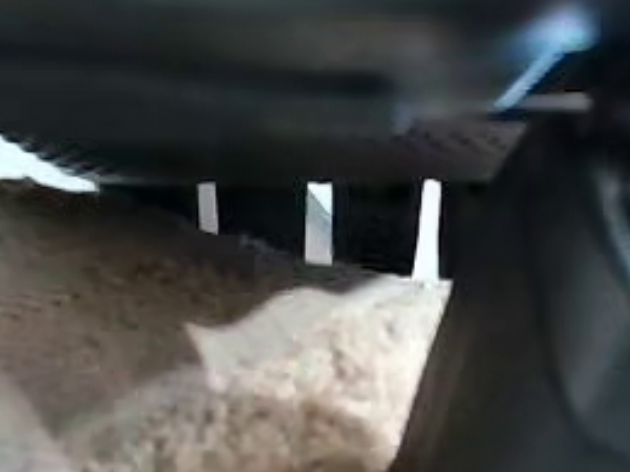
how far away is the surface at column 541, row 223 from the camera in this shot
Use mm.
58
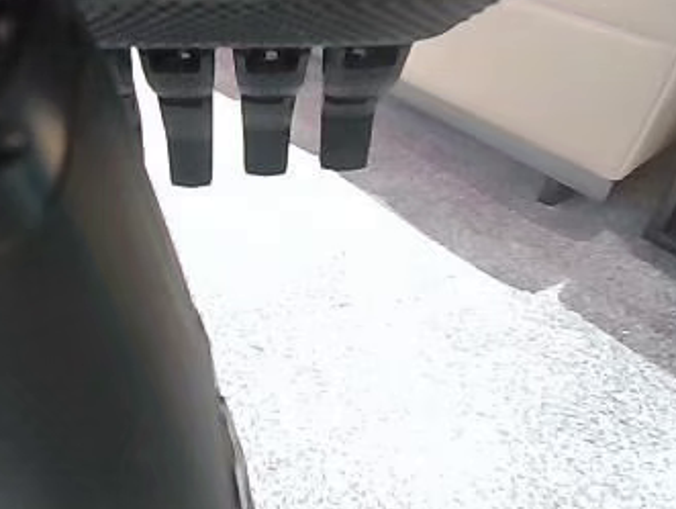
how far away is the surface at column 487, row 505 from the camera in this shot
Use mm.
517
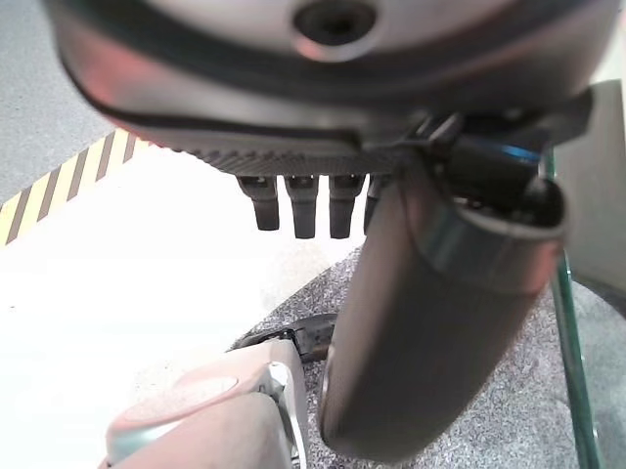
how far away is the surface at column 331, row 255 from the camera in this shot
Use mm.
565
